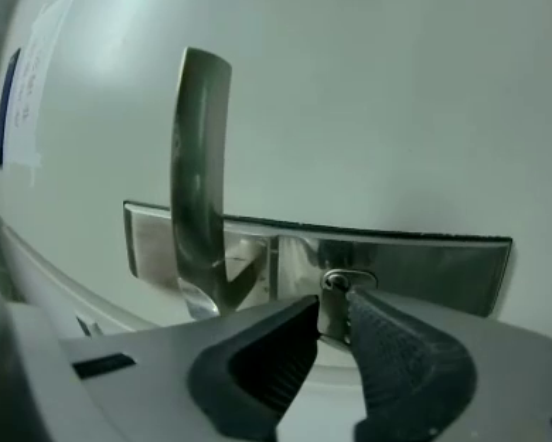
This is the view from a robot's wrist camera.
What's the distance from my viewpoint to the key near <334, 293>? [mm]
The key near <334, 293> sits about 149 millimetres away.
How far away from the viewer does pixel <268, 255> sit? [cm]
It's roughly 14.9 centimetres from the lens.
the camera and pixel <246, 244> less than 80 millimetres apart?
no
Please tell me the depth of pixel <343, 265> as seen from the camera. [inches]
It's 5.5 inches away.
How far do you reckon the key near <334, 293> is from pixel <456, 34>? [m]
That's roughly 0.214 metres.
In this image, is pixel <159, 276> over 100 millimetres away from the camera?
yes
